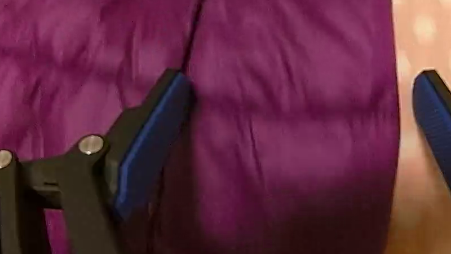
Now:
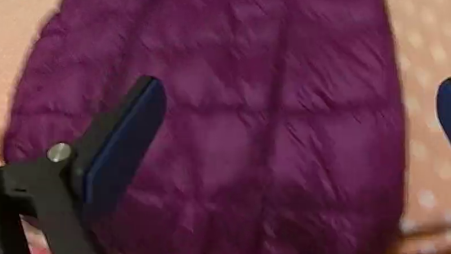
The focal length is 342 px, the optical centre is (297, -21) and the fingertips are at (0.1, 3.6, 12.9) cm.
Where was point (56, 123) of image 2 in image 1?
out of view
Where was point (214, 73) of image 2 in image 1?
[96, 9]
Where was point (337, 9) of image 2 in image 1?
out of view
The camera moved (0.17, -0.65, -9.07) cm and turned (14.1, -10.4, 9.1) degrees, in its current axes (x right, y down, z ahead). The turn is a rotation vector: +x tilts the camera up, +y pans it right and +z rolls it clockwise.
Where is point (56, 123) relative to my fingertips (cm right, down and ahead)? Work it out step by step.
In image 1: out of view, so can't triangulate
Depth: about 22.6 cm
Right of the camera: about -21.3 cm
Down from the camera: about 12.6 cm
From the fingertips = (right, down, depth) - fingertips = (-21.3, 12.6, 22.6) - (0.1, 3.6, 12.9) = (-21.4, 9.0, 9.7) cm
Between the fingers? no
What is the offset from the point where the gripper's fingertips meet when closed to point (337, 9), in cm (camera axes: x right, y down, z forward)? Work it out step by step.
In image 1: out of view, so can't triangulate
Depth: about 22.4 cm
Right of the camera = (x - centre x) * depth / focal length = (337 - 297) * 22.4 / 342 = 2.6 cm
Down from the camera = (y - centre y) * depth / focal length = (9 - (-21)) * 22.4 / 342 = 2.0 cm
From the fingertips = (right, down, depth) - fingertips = (2.6, 2.0, 22.4) - (0.1, 3.6, 12.9) = (2.5, -1.6, 9.5) cm
Between the fingers? no
